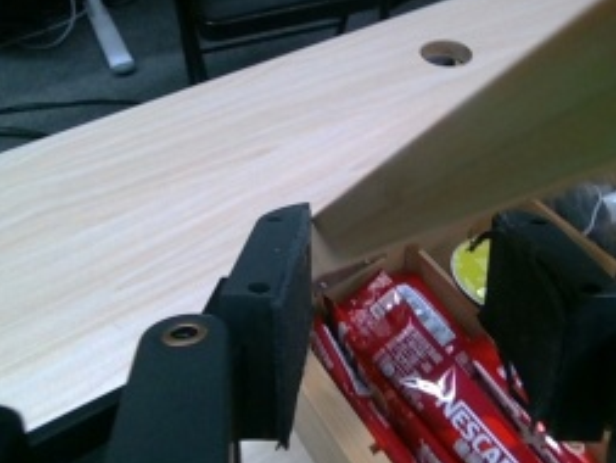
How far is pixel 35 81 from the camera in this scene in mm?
1643

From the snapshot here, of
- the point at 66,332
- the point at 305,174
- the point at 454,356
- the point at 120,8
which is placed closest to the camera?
the point at 454,356

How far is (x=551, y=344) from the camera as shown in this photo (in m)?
0.075

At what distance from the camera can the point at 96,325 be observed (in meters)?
0.313

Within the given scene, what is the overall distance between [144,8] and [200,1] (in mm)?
1025

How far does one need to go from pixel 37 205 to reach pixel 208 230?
4.92 inches

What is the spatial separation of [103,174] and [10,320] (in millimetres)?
126

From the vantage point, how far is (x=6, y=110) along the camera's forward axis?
154.3cm

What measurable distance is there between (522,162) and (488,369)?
0.156 meters

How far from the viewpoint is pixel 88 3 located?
5.853ft

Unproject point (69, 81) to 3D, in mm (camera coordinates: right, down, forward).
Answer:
(-705, -447, 1636)

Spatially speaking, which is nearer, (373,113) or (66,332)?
(66,332)

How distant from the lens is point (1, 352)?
0.306m

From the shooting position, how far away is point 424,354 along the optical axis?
0.647 ft

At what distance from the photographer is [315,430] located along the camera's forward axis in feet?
0.700

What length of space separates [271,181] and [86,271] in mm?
134

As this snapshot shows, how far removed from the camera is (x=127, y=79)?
1631 millimetres

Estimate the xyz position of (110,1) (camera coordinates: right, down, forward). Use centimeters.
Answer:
(-71.4, -84.2, 198.7)

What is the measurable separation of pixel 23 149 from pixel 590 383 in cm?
44.5

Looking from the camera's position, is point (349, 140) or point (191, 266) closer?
point (191, 266)

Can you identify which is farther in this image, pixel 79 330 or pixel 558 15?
pixel 558 15

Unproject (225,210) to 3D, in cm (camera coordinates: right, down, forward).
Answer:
(-5.5, -1.4, 36.8)

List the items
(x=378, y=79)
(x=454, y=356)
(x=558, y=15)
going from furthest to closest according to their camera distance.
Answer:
1. (x=558, y=15)
2. (x=378, y=79)
3. (x=454, y=356)
